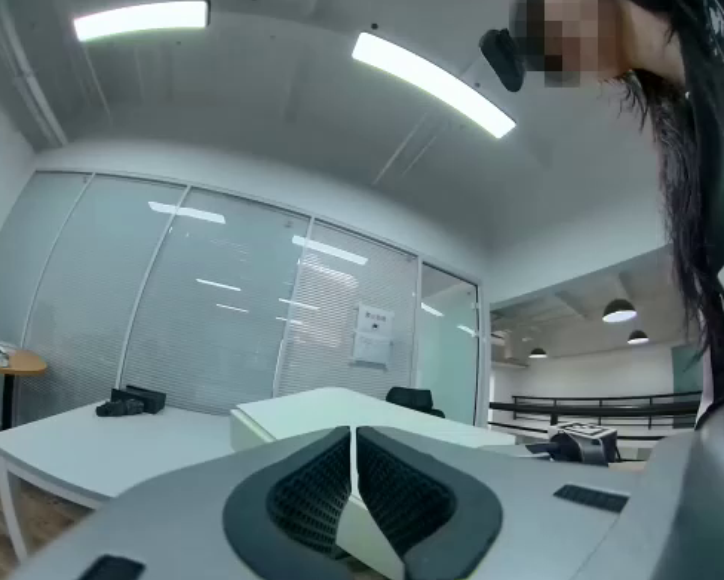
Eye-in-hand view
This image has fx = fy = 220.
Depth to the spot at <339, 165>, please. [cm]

204.0 cm

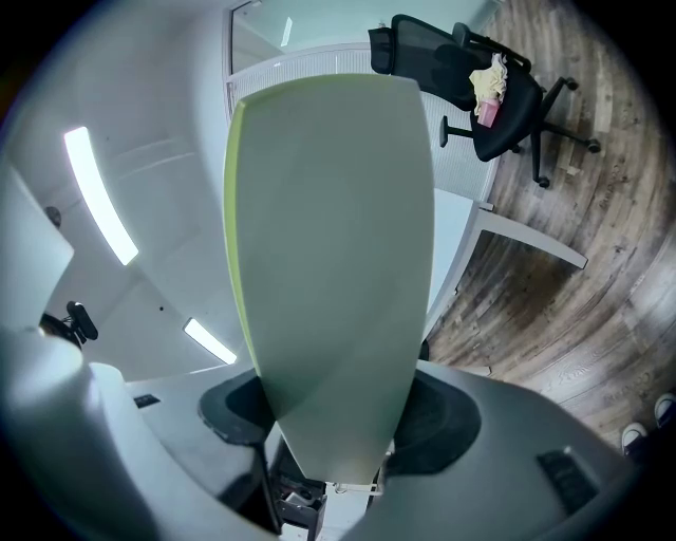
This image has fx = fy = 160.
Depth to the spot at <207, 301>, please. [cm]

199.3 cm

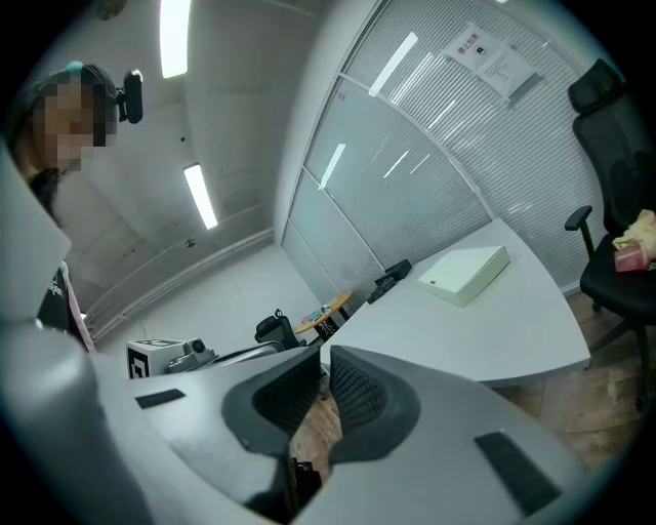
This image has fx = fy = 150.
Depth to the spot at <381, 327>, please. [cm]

61.8 cm

